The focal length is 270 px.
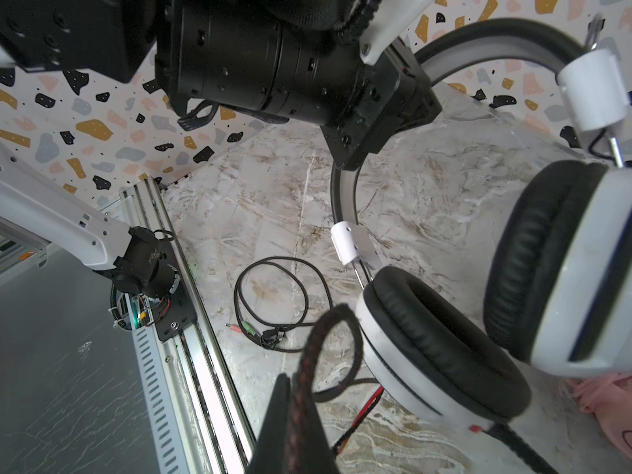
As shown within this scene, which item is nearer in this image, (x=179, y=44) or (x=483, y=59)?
(x=179, y=44)

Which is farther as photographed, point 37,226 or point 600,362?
point 37,226

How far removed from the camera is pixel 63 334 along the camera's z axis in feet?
1.55

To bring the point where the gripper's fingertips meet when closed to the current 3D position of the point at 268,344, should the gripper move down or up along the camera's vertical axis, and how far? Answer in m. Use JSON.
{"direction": "down", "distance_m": 0.112}

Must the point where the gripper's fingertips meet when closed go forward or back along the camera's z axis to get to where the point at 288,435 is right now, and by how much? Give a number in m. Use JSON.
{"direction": "back", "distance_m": 0.029}

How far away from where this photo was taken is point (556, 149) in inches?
21.42

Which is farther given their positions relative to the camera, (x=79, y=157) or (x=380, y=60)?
(x=79, y=157)

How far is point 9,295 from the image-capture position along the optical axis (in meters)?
0.53

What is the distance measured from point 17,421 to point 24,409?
1.8 centimetres

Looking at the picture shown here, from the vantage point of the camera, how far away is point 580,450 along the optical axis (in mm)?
338

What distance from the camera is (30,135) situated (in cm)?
47.2

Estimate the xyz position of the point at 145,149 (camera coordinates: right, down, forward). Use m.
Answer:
(-0.420, -0.200, 0.614)

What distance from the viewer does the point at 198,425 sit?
1.254 ft

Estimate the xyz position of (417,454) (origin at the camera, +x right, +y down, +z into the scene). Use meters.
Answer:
(0.124, 0.253, 0.347)

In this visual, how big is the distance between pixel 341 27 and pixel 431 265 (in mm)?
394

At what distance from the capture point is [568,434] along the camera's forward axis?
0.34m

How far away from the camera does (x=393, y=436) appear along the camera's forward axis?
0.36 meters

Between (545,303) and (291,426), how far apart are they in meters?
0.12

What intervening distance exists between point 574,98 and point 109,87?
27.18 inches

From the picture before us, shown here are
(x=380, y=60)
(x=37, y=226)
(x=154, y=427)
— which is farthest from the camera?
(x=154, y=427)

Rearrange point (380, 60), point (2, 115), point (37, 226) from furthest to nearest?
point (2, 115) > point (37, 226) > point (380, 60)

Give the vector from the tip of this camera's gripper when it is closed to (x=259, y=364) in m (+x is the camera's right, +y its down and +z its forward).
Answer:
(-0.080, 0.139, 0.320)

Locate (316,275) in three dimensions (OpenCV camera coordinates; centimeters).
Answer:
(-0.2, 6.4, 47.6)

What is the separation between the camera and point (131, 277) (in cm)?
37.8

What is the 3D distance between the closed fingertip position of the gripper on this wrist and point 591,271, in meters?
0.13

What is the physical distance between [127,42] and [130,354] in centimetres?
49.4

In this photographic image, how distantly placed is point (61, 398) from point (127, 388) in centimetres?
12.5
